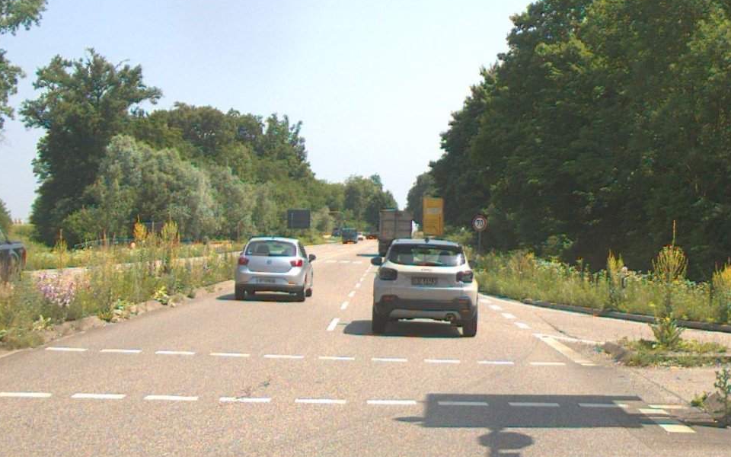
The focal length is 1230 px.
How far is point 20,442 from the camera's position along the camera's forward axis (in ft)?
31.1

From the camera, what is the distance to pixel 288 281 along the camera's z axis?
92.3ft

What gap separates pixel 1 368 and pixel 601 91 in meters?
33.5

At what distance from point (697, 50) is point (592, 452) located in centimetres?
3035

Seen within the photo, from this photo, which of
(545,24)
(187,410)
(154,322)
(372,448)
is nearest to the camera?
(372,448)

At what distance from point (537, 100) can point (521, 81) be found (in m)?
1.84

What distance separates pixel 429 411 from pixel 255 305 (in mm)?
16764

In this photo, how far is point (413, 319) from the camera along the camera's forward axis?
770 inches

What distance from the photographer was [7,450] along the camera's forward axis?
29.8 feet

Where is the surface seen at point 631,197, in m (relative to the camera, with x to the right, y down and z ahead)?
(9.74, -1.08, 44.53)

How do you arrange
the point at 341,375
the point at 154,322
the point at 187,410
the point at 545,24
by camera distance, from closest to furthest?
the point at 187,410, the point at 341,375, the point at 154,322, the point at 545,24

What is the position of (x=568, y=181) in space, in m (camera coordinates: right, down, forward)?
(8.03, -1.78, 48.23)

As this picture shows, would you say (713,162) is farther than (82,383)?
Yes

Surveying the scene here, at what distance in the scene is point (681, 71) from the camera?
37.4 m

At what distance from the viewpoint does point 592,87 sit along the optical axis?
4848 centimetres

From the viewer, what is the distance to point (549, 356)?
17.4 m

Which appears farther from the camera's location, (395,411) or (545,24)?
(545,24)

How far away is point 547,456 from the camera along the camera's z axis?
8.90m

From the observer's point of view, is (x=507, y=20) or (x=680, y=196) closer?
(x=680, y=196)

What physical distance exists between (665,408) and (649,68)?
30.7 metres

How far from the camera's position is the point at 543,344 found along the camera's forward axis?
1969 cm

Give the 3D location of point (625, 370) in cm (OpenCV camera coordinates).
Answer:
(333, 174, 1561)

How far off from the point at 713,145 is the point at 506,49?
69.0ft
